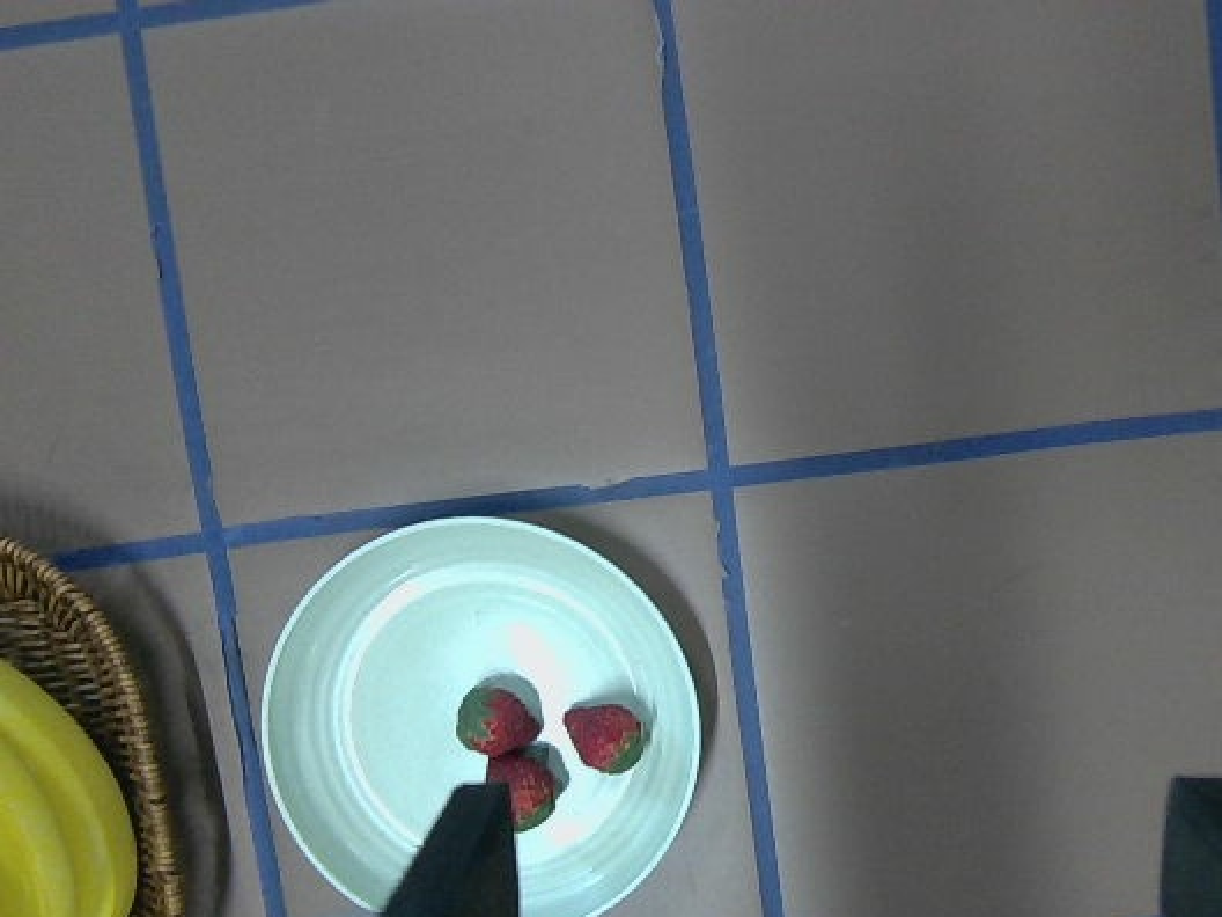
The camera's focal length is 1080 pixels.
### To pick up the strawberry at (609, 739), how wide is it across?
0.029 m

